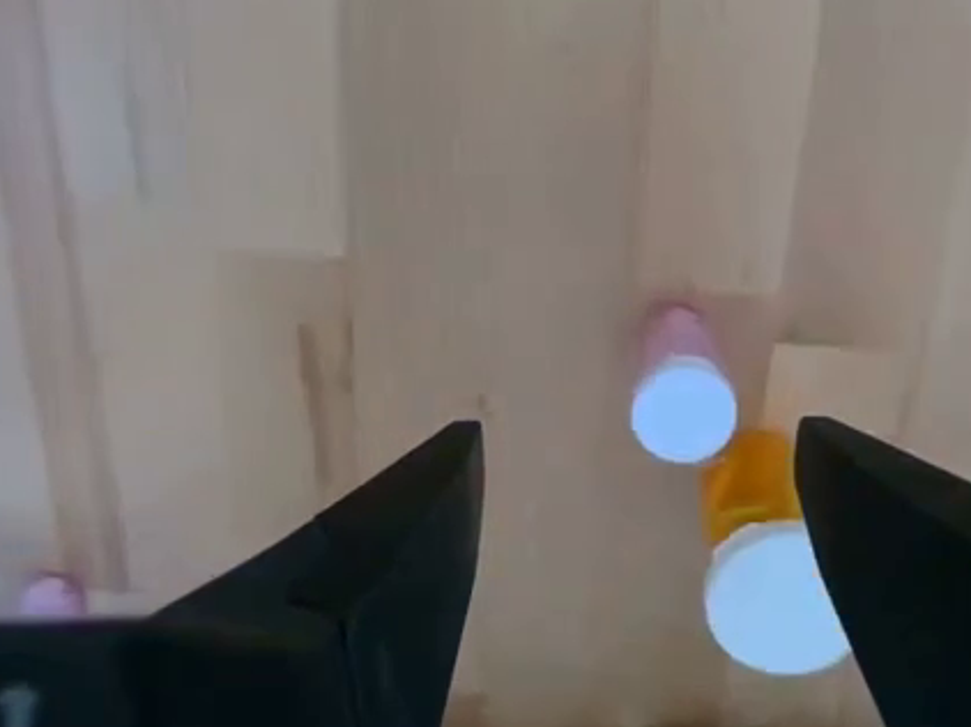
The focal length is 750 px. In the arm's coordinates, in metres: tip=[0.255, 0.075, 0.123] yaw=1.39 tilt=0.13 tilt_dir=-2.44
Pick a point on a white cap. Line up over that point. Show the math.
White cap: at (769, 606)
Going straight down, the gripper lands at: (659, 267)
Gap right in the picture ≈ 0.032 m
Gap up in the picture ≈ -0.076 m
Picture right, in the arm's axes = (cos(yaw), sin(yaw)) = (cos(1.39), sin(1.39)) = (0.180, 0.984)
Picture up, in the arm's axes = (-sin(yaw), cos(yaw)) = (-0.984, 0.180)
Move = gap right × picture right + gap up × picture up = 0.032 × (0.180, 0.984) + (-0.076) × (-0.984, 0.180) = (0.081, 0.018) m
Goal = tip + move = (0.255, 0.075) + (0.081, 0.018) = (0.336, 0.093) m
Length of the move = √(0.081² + 0.018²) = 0.083 m
Lined up to begin with (within 0.02 m)? 0.083 ≥ 0.02, so no
